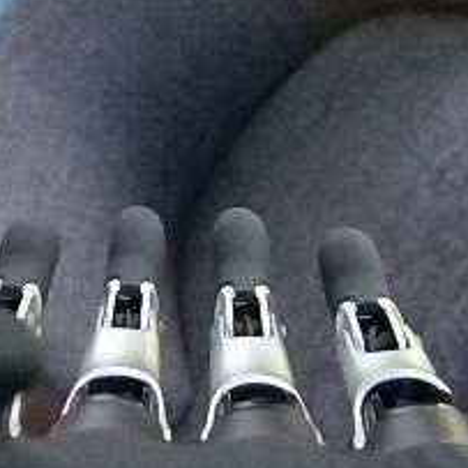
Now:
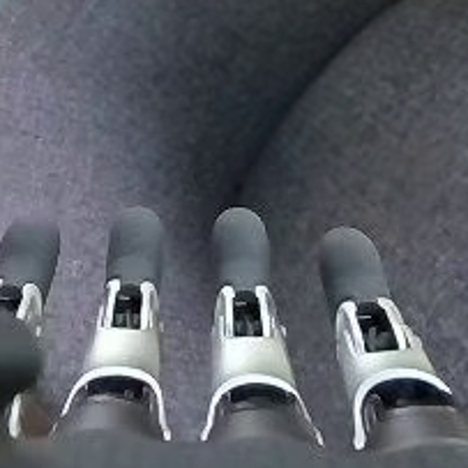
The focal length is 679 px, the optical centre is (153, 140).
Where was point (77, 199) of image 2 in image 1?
[54, 191]
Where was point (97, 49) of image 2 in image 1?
[79, 66]
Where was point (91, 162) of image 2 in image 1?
[67, 161]
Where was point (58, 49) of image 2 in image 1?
[45, 64]
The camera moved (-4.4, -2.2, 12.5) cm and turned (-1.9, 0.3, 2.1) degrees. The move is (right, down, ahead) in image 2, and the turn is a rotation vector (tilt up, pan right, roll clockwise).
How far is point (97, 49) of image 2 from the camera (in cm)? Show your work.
Same point in image 1: (79, 66)
Lens distortion: small
Without the rotation = (79, 66) rotated by (1.9, -0.3, -2.1) degrees = (72, 46)
Disparity in x = 72 - 97 = -25 px
Pixels from centre = 72 - 153 = -81 px
Depth = (focal length * move right - pixels from centre * move ahead) / disparity = (679 * (-4.4) - (-81) * 12.5) / (-25) = (-2987.6 - (-1012.5)) / (-25) = -1975.1 / (-25) = 79.0 cm
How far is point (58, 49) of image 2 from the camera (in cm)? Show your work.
Same point in image 1: (45, 64)
Lens distortion: small
Without the rotation = (45, 64) rotated by (1.9, -0.3, -2.1) degrees = (38, 45)
Disparity in x = 38 - 58 = -20 px
Pixels from centre = 38 - 153 = -115 px
Depth = (focal length * move right - pixels from centre * move ahead) / disparity = (679 * (-4.4) - (-115) * 12.5) / (-20) = (-2987.6 - (-1437.5)) / (-20) = -1550.1 / (-20) = 77.5 cm
